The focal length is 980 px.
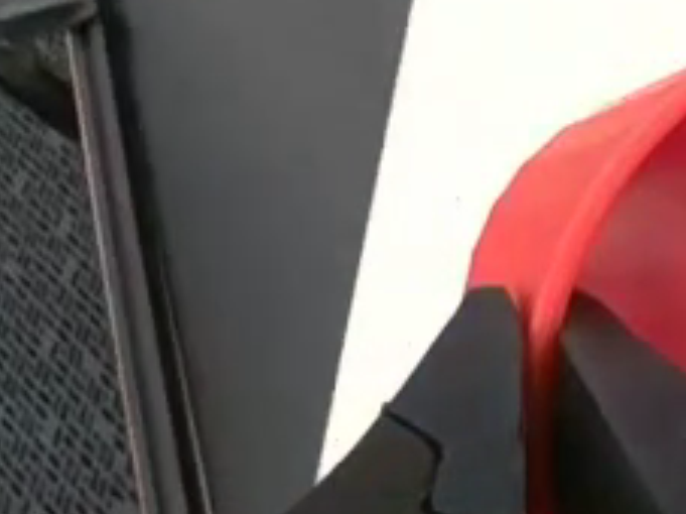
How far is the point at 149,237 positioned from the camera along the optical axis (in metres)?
0.51

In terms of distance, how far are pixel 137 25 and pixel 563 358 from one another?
50.9cm

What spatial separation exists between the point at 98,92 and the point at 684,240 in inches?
17.17

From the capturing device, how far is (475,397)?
0.08 meters

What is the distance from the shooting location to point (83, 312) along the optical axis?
0.82m

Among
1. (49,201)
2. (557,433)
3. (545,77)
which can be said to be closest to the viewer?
(557,433)

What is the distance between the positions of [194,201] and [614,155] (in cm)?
43.1

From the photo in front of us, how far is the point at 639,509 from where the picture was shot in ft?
0.22

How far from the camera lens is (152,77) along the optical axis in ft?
1.78

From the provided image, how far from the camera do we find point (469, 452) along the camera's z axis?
68 mm

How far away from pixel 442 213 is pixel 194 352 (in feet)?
0.74

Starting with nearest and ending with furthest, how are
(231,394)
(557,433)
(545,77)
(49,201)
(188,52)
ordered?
1. (557,433)
2. (545,77)
3. (231,394)
4. (188,52)
5. (49,201)

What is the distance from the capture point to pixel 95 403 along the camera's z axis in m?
0.79

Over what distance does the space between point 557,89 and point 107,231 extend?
0.940 ft

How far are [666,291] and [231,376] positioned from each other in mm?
341

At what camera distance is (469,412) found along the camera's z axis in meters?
0.07

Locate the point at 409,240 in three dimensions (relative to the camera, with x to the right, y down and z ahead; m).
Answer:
(0.020, -0.005, 0.288)

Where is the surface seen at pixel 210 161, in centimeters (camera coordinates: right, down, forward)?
(-6.7, -5.0, 51.3)

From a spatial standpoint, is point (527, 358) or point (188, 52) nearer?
point (527, 358)

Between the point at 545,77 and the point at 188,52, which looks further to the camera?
the point at 188,52

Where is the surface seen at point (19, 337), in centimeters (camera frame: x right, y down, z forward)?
(-26.2, 6.3, 83.9)

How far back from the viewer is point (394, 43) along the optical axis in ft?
1.62

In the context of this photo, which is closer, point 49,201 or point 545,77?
point 545,77
